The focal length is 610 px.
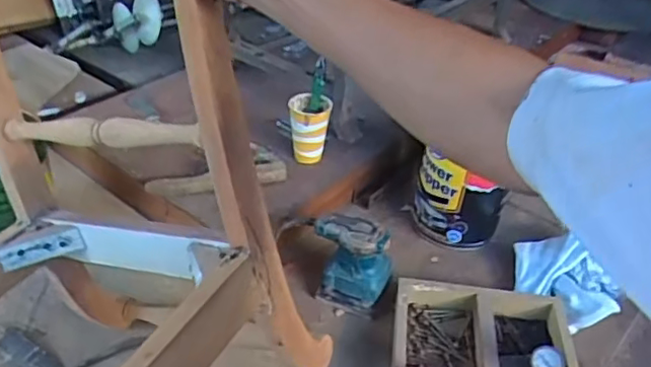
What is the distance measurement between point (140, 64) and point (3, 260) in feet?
3.420

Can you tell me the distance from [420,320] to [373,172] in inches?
15.98

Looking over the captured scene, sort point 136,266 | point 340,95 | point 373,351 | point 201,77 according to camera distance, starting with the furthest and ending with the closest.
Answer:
point 340,95
point 373,351
point 136,266
point 201,77

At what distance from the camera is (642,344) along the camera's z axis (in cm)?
96.8

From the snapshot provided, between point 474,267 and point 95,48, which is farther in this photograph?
point 95,48

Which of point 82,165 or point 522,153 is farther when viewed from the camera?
point 82,165

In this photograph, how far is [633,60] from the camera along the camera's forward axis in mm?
1957

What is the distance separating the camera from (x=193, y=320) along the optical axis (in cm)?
53.7

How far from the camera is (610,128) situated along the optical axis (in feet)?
1.032

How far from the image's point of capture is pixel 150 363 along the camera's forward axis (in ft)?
1.612

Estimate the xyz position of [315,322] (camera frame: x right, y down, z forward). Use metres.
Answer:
(-0.015, 0.217, 0.949)

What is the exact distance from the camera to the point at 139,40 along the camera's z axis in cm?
157.7

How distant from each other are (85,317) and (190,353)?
399mm

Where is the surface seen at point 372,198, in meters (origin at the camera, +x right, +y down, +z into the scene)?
(0.094, 0.029, 1.219)

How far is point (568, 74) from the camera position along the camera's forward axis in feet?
1.174

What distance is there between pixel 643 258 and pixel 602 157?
0.055 metres

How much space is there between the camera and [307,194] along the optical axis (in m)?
1.158

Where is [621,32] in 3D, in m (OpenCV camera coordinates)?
(1.130, -0.576, 2.332)

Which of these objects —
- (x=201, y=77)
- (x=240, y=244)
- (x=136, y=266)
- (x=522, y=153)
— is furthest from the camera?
(x=136, y=266)

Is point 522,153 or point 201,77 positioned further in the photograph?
point 201,77

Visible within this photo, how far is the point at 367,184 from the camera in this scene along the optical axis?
1270 mm

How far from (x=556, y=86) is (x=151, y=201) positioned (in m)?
0.846

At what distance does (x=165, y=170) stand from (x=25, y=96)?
22.46 inches
